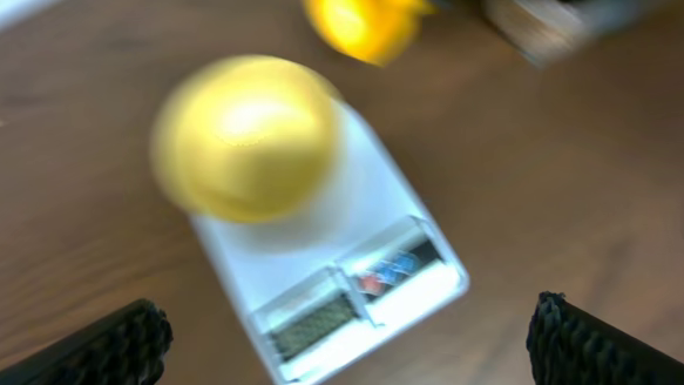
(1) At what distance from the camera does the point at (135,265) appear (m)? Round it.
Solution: Around 0.32 metres
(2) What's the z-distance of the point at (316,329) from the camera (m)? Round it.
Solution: Around 0.27 metres
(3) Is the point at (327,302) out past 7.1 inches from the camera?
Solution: Yes
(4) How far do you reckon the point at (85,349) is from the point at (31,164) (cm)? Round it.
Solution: Around 38 centimetres
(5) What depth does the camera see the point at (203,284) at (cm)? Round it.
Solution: Around 31 centimetres
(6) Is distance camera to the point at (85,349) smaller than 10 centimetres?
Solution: Yes
